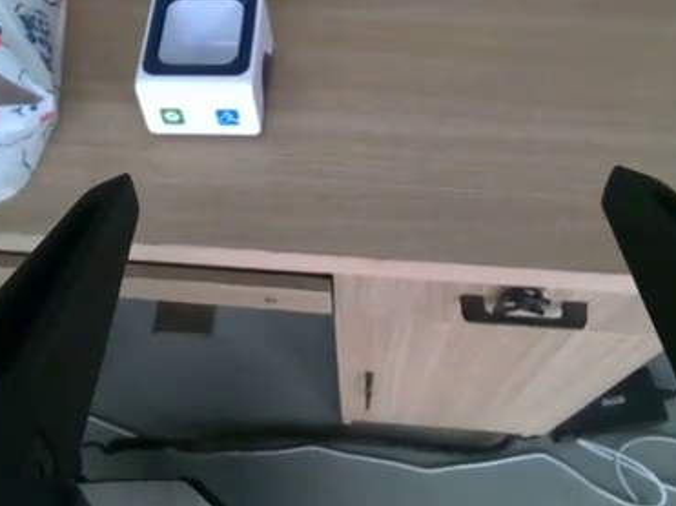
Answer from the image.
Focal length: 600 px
Q: Determine the distance from the spot at pixel x=26, y=363 to the spot at pixel x=438, y=293. I need it in m.
A: Somewhere around 0.430 m.
Q: Okay, the spot at pixel x=26, y=363 versus the spot at pixel x=50, y=197: which one's closer to the camera?
A: The spot at pixel x=26, y=363, by the look of it.
Q: As seen in the photo, which lies farther from the camera: the spot at pixel x=438, y=293 or the spot at pixel x=387, y=499?
A: The spot at pixel x=387, y=499, it's more distant.
Q: Which sits in front relative to the camera, the spot at pixel x=106, y=259 or the spot at pixel x=378, y=441?
A: I'd say the spot at pixel x=106, y=259.
Q: What's the distance to the spot at pixel x=614, y=446 from the camera position in m?
A: Estimated at 1.270 m.
